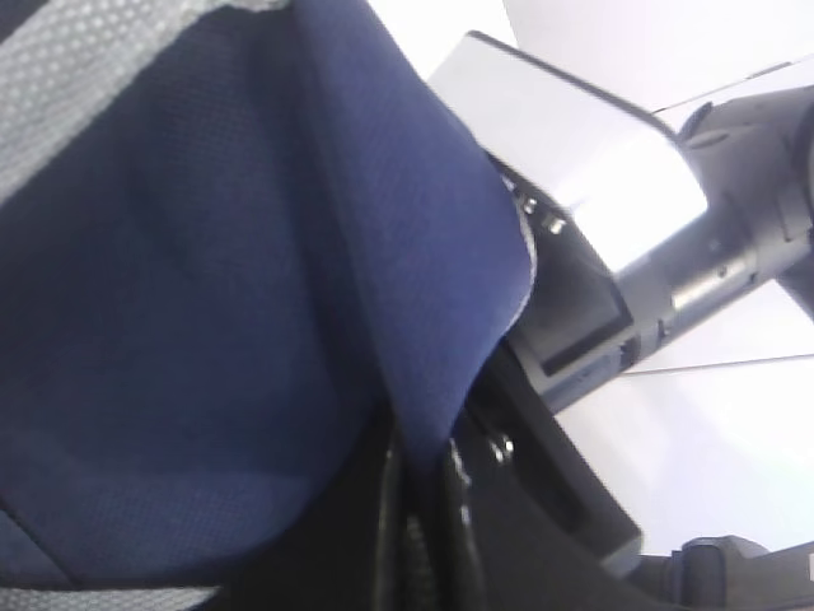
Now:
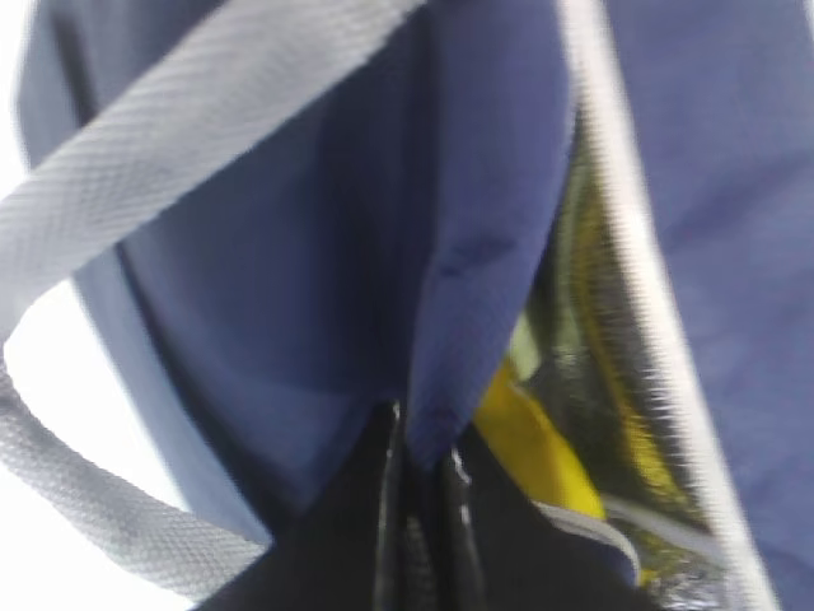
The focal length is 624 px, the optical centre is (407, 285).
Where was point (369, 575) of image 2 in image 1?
on the gripper
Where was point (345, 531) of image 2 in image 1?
on the gripper
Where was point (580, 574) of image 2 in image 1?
on the gripper
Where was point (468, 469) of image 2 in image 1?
on the gripper
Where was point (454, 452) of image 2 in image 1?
on the gripper
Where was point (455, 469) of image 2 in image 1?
on the gripper
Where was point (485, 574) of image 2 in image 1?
on the gripper
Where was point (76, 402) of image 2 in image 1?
out of view
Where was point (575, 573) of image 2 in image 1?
on the gripper
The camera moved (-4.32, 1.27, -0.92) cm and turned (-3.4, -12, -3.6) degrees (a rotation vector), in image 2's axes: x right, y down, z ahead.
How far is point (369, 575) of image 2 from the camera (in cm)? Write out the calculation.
Same point in image 1: it moves with the camera, so can't triangulate
Estimated depth ~ 6.7 cm
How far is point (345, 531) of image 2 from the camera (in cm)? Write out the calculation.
Same point in image 1: it moves with the camera, so can't triangulate
Estimated depth ~ 7.6 cm
